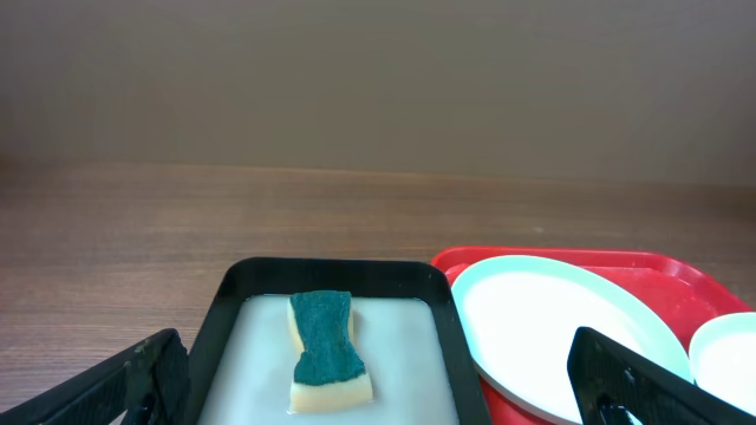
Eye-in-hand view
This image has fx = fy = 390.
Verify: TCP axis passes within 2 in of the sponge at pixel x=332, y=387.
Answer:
Nope.
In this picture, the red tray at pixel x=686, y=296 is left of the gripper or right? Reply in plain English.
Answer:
Relative to my fingers, the red tray at pixel x=686, y=296 is on my right.
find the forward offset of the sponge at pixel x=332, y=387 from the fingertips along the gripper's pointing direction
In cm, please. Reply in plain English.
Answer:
Along the tool axis, the sponge at pixel x=332, y=387 sits beyond the tool tip by 10.3 cm.
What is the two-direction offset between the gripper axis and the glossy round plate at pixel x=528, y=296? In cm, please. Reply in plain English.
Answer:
In the tool frame, pointing the fingers straight at the glossy round plate at pixel x=528, y=296 calls for a shift of 14.7 cm to the right and 16.6 cm down.
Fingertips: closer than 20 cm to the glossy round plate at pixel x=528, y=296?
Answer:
Nope.
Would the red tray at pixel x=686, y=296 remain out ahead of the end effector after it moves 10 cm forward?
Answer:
Yep.
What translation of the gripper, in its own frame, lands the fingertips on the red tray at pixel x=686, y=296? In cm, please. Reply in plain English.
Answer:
Measured from the fingertips in the gripper frame, the red tray at pixel x=686, y=296 lies 31.9 cm to the right, 17.8 cm down and 24.5 cm forward.
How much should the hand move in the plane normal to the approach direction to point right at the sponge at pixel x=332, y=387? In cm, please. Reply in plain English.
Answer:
To line the gripper up with the sponge at pixel x=332, y=387 in its own frame, it should move 3.0 cm to the left and 14.0 cm down.
